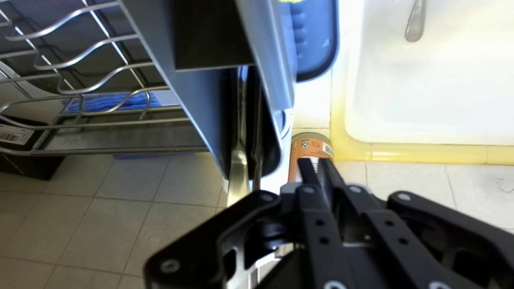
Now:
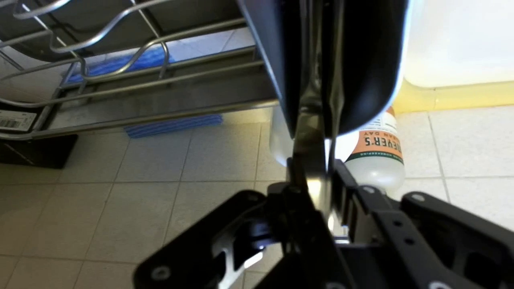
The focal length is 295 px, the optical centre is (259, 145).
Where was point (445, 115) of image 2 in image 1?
[379, 166]
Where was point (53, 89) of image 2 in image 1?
[53, 116]
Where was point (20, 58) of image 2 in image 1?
[29, 88]
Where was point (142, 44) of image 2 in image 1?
[130, 91]
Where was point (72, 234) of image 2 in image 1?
[49, 240]
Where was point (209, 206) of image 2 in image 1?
[174, 225]
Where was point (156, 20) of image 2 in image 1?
[143, 74]
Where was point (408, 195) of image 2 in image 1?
on the gripper
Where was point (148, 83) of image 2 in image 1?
[132, 121]
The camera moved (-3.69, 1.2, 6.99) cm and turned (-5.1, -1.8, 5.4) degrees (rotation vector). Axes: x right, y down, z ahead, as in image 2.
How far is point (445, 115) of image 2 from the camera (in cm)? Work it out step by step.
Match in image 1: (379, 166)
Lens distortion: small
Without the rotation = (379, 166) rotated by (5.1, 1.8, -5.4) degrees = (390, 128)
Shift in x = 390 - 445 = -55 px
Pixels from centre = 390 - 259 = 131 px
Depth = (focal length * move right - pixels from centre * move ahead) / shift = (295 * (-3.69) - 131 * 6.99) / (-55) = (-1088.55 - 915.69) / (-55) = -2004.24 / (-55) = 36.4 cm
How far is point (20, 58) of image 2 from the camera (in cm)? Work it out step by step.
Match in image 1: (29, 88)
Lens distortion: small
Without the rotation = (29, 88) rotated by (5.1, 1.8, -5.4) degrees = (34, 84)
Shift in y = 84 - 58 = 26 px
Pixels from centre = 84 - 145 = -61 px
Depth = (focal length * move down - pixels from centre * move ahead) / shift = (295 * 1.2 - (-61) * 6.99) / 26 = (354 - (-426.39)) / 26 = 780.39 / 26 = 30.0 cm
